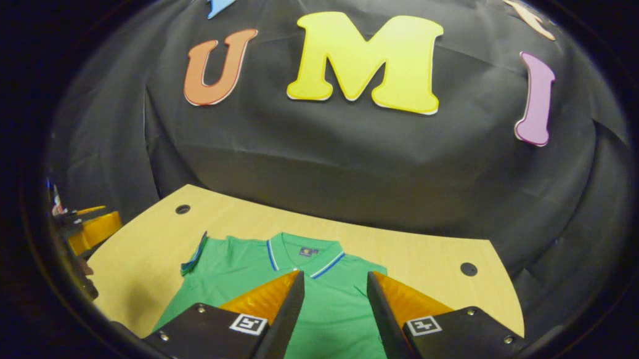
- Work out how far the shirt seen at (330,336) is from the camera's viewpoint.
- Measured from the camera, the shirt seen at (330,336) is 8.9 inches away.
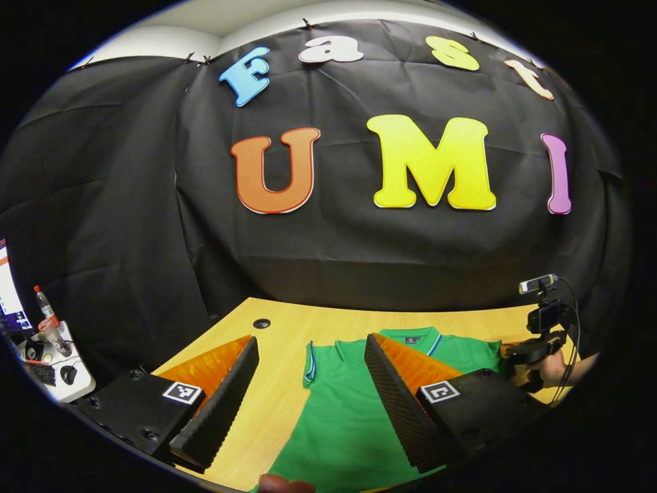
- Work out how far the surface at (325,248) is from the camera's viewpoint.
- Measured from the camera, the surface at (325,248) is 24.2 inches away.
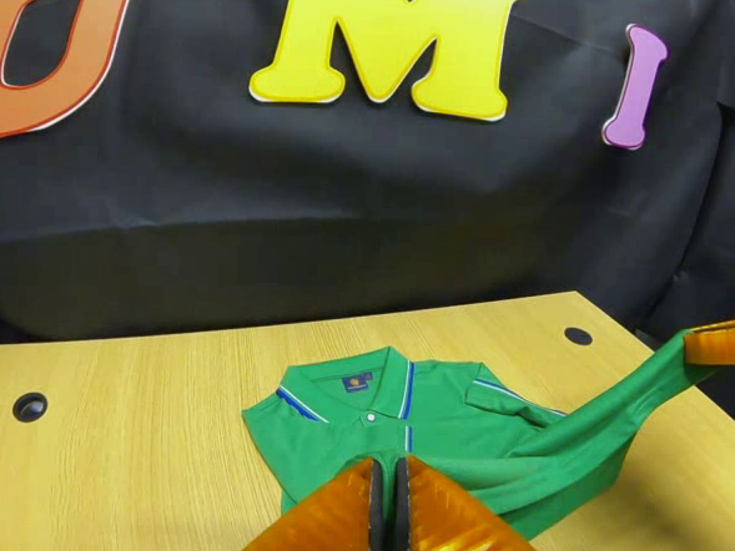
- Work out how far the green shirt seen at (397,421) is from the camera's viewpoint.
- Measured from the camera, the green shirt seen at (397,421) is 15.5 inches away.
